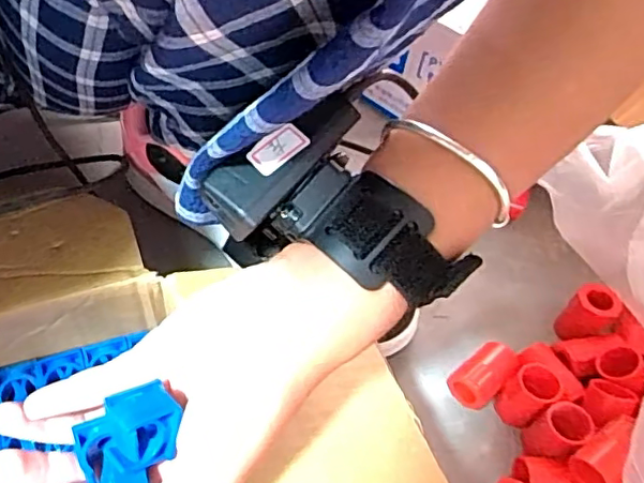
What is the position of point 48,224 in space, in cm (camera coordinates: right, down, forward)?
(-15.6, -1.0, 33.2)

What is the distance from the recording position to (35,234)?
325 millimetres

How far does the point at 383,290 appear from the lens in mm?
228

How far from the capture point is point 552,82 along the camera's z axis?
22.9 cm

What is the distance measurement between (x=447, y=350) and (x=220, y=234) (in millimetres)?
161

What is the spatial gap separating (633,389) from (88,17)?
340 millimetres

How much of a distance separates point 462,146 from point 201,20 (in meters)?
0.106

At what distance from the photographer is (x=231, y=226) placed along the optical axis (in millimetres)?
256

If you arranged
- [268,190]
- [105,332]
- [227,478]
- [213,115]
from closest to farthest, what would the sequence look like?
1. [227,478]
2. [268,190]
3. [213,115]
4. [105,332]

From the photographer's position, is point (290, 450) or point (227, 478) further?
point (290, 450)

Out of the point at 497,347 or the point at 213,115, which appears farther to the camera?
the point at 497,347

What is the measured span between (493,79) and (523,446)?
234 millimetres

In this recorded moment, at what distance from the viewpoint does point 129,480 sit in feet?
0.706

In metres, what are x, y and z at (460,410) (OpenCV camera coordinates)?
(0.080, 0.102, 0.389)

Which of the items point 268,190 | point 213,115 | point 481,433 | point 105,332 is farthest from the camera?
point 481,433

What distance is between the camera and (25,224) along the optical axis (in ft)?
1.081

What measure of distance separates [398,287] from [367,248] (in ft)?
0.059

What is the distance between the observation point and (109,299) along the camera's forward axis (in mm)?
307

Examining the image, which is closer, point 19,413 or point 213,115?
point 19,413

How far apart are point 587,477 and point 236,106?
25.6 centimetres

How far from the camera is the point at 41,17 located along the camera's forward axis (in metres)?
0.255

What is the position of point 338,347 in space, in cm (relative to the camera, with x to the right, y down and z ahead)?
(0.5, 3.8, 22.6)

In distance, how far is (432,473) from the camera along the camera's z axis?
29.4cm
